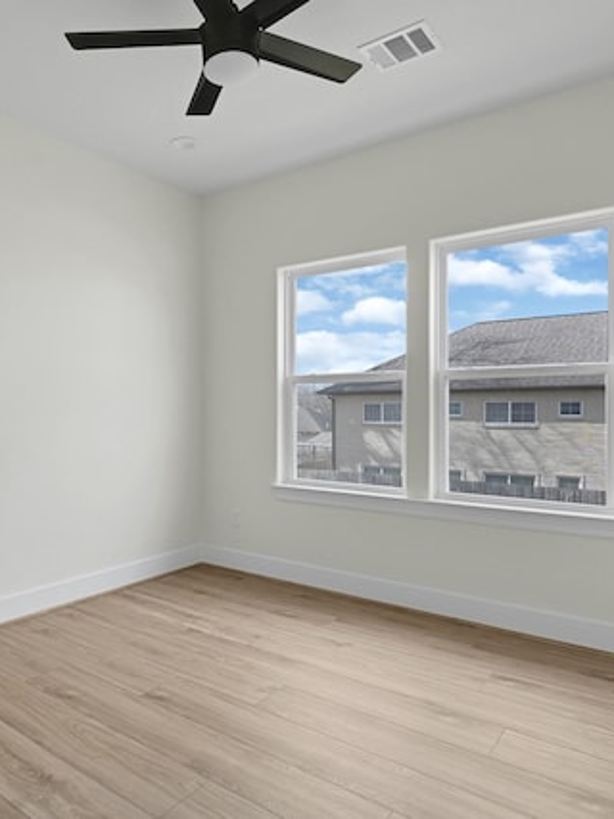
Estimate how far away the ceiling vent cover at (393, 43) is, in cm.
310.9
